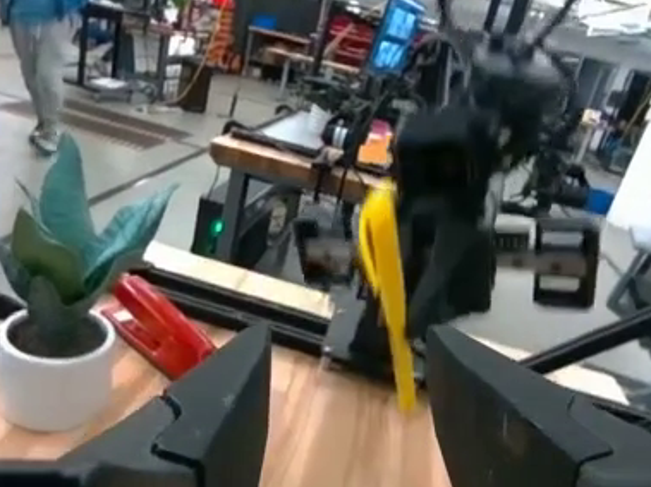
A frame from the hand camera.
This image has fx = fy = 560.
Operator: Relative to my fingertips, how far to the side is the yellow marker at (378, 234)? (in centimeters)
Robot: Right by 2.9 cm.
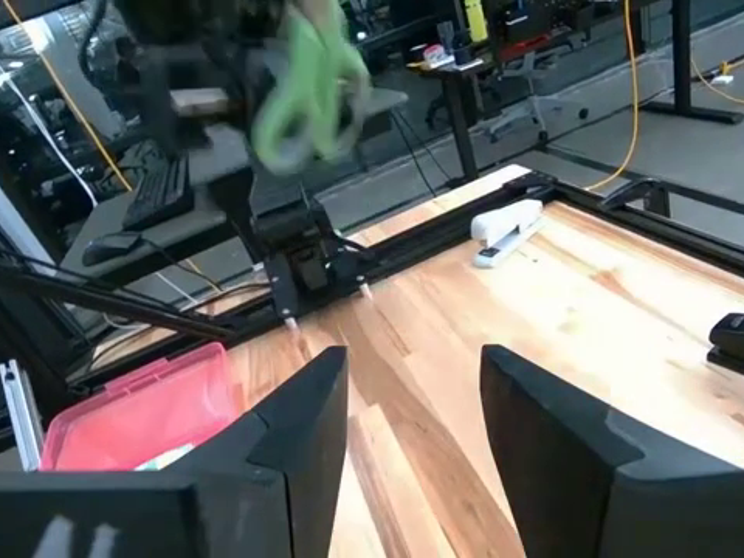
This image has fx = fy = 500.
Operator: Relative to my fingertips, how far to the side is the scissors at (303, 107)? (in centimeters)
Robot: Left by 5.5 cm.
